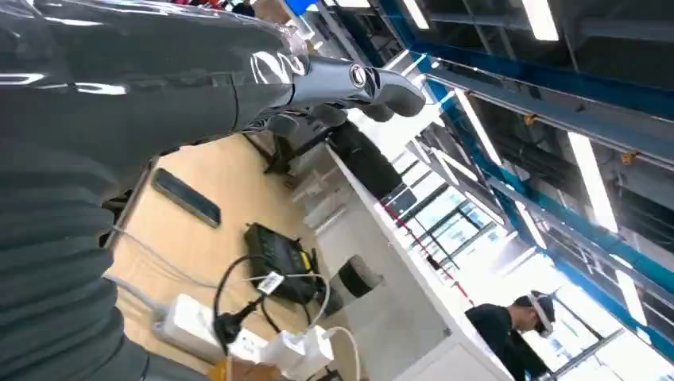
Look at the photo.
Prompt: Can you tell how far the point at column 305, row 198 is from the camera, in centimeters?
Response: 127.4

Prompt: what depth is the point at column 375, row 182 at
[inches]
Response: 43.3

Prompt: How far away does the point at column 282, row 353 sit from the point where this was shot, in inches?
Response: 17.7

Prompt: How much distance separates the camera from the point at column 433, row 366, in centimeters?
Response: 50.3

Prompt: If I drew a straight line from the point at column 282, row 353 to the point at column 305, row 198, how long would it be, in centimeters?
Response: 84.9

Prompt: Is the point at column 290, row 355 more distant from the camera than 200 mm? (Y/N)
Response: Y

